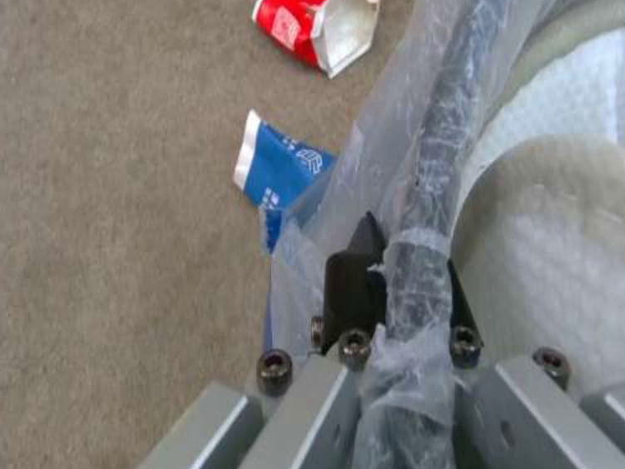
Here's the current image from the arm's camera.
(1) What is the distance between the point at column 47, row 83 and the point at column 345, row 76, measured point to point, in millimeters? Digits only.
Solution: 326
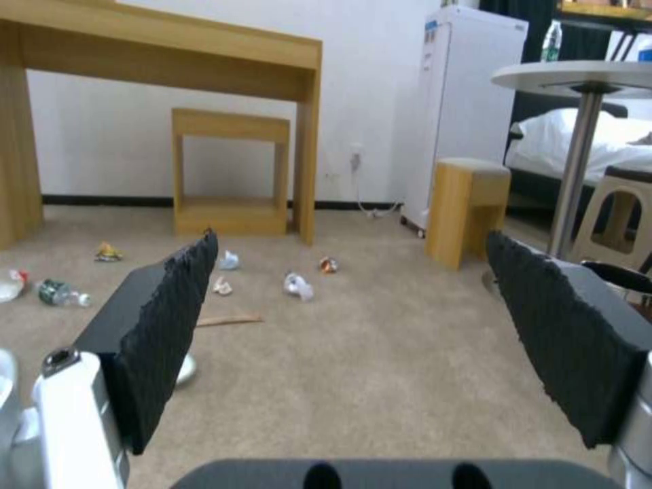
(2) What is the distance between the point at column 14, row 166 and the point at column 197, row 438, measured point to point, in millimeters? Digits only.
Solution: 1398
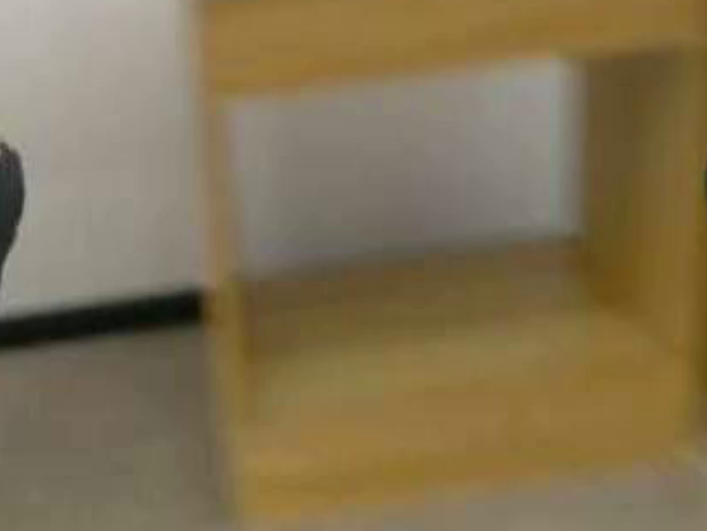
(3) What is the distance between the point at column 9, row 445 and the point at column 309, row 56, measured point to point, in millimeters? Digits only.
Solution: 630
